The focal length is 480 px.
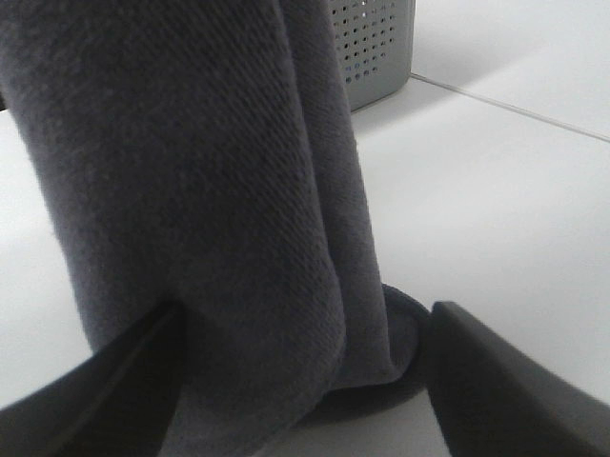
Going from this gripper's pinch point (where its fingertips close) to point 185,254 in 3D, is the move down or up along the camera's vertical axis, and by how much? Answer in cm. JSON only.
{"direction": "up", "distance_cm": 2.1}

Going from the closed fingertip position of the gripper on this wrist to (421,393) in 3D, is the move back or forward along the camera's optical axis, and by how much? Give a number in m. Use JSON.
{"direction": "forward", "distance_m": 0.059}

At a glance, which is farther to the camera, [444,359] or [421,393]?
[421,393]

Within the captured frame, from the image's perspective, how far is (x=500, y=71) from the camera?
384 mm

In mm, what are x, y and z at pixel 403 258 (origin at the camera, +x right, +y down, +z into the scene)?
(48, 23, 233)

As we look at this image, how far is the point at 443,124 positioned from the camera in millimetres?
331

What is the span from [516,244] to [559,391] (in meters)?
0.163

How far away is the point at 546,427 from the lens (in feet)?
0.224

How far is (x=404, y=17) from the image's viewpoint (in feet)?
1.137

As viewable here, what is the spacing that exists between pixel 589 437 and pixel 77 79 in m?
0.108

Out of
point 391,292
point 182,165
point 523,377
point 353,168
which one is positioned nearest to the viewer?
point 523,377

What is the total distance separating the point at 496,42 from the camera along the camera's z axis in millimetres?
433

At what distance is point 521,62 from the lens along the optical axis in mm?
391

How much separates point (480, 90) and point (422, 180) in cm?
12.6

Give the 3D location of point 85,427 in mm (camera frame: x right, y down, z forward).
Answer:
(-31, 30, 68)

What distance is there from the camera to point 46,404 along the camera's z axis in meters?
0.073

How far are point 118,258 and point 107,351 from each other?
29mm

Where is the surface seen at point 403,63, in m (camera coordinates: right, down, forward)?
(0.076, -0.115, 0.370)

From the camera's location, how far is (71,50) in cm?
9.6

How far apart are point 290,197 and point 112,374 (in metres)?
0.051

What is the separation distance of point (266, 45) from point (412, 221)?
17.2cm

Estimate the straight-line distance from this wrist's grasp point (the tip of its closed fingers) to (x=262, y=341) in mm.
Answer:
11

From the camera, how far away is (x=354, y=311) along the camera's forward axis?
0.142m

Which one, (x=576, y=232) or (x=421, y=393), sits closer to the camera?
(x=421, y=393)

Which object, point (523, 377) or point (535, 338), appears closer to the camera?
point (523, 377)

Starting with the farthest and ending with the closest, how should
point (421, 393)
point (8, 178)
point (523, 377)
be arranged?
point (8, 178)
point (421, 393)
point (523, 377)

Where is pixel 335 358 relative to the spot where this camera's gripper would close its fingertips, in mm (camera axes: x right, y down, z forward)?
(8, 8, 7)
